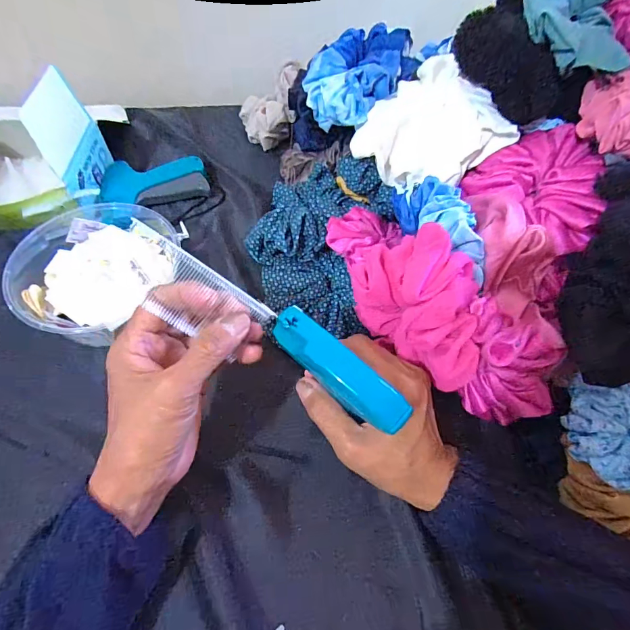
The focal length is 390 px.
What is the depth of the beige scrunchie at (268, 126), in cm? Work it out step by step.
Opposite edges: (265, 96), (265, 151)
Actual size ≈ 7.4 cm
Size in the image = 151 - 96 = 55 px
Distance = focal length × actual size / size in the image = 390 × 7.4 / 55 = 52.5 cm
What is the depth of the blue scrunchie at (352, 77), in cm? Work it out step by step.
Opposite edges: (314, 119), (407, 29)
Actual size ≈ 13.4 cm
Size in the image = √((407 - 314)² + (119 - 29)²) = 129 px
Distance = focal length × actual size / size in the image = 390 × 13.4 / 129 = 40.5 cm
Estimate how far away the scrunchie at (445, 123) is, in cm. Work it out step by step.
Opposite edges: (380, 178), (486, 90)
Actual size ≈ 13.0 cm
Size in the image = √((486 - 380)² + (178 - 90)²) = 138 px
Distance = focal length × actual size / size in the image = 390 × 13.0 / 138 = 36.7 cm
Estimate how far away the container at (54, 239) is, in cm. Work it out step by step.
Opposite edges: (127, 204), (38, 330)
Actual size ≈ 14.8 cm
Size in the image = √((127 - 38)² + (330 - 204)²) = 154 px
Distance = focal length × actual size / size in the image = 390 × 14.8 / 154 = 37.5 cm
